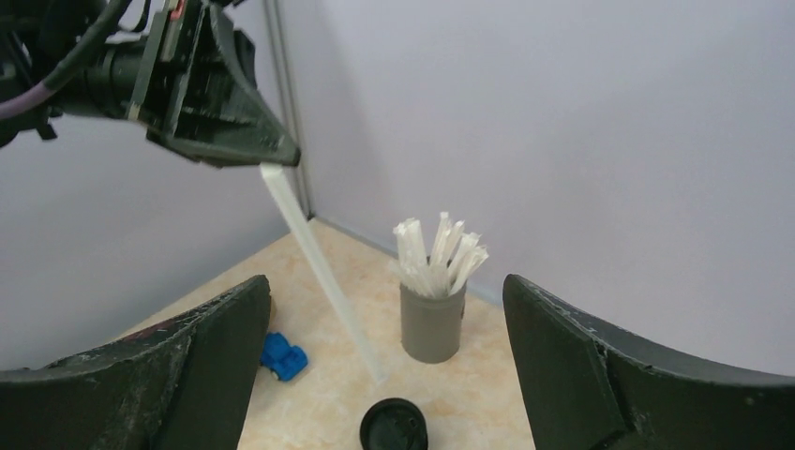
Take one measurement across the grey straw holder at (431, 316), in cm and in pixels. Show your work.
Physical size ≈ 9.9 cm
Opposite edges: (402, 323), (461, 324)
Apparent size = √((461 - 402)² + (324 - 323)²) = 59 px
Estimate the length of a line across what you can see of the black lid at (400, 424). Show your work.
Physical size ≈ 8.9 cm
Opposite edges: (361, 424), (425, 424)
Apparent size = 425 - 361 = 64 px
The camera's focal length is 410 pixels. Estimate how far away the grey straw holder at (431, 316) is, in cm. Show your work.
Depth = focal length × physical size / apparent size = 410 × 9.9 / 59 = 68.8 cm
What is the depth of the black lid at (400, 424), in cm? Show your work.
Depth = focal length × physical size / apparent size = 410 × 8.9 / 64 = 57.0 cm
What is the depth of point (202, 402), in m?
0.095
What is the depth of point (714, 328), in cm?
60.0
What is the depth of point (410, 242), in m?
0.629
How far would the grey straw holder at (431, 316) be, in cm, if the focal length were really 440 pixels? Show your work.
Depth = focal length × physical size / apparent size = 440 × 9.9 / 59 = 73.8 cm
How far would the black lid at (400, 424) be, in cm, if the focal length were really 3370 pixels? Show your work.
Depth = focal length × physical size / apparent size = 3370 × 8.9 / 64 = 468.6 cm
